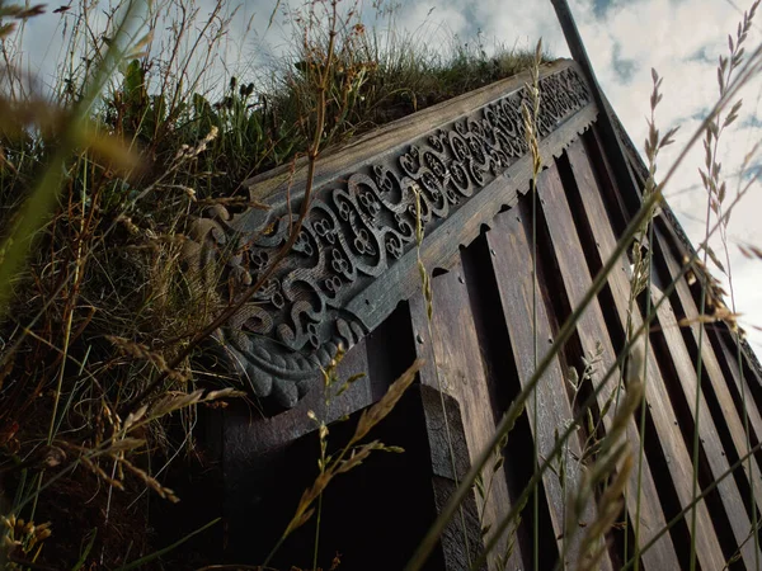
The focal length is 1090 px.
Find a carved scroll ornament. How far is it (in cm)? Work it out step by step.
Location: (366, 237)
Opposite edges: (221, 344), (579, 78)
Apparent span = √((579 - 221)² + (344 - 78)²) = 446 px
Actual span ≈ 170.0 cm
Distance from the camera = focal length × actual span / apparent span = 1090 × 170.0 / 446 = 415.5 cm
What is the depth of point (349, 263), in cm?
413.6
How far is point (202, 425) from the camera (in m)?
3.694
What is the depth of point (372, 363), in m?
4.242
